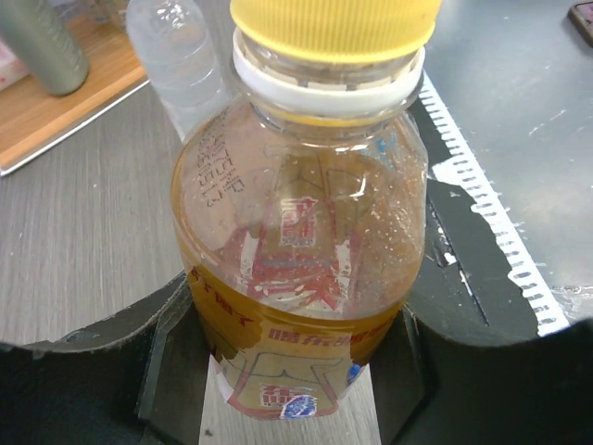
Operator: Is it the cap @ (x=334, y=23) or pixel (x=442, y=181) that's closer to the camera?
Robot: the cap @ (x=334, y=23)
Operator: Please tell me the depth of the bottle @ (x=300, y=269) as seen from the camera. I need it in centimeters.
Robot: 7.4 cm
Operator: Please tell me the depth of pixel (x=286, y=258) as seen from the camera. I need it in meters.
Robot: 0.073 m
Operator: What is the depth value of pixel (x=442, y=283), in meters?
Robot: 0.337 m
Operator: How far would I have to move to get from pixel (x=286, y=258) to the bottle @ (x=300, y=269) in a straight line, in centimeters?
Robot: 0.4 cm
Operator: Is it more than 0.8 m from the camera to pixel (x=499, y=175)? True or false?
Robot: false
